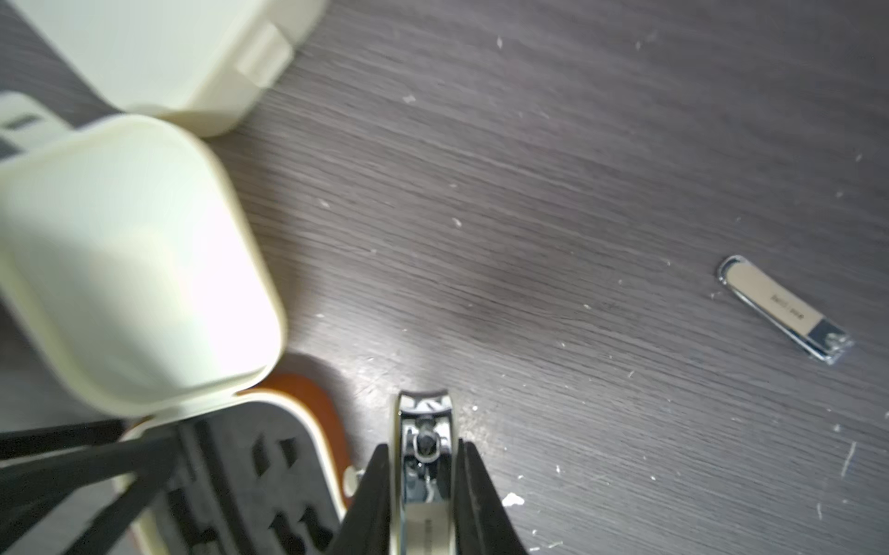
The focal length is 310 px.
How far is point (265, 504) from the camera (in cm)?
14.9
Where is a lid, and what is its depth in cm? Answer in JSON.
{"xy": [140, 295], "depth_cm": 13.9}
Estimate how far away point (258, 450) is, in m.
0.144
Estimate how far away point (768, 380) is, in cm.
14.0
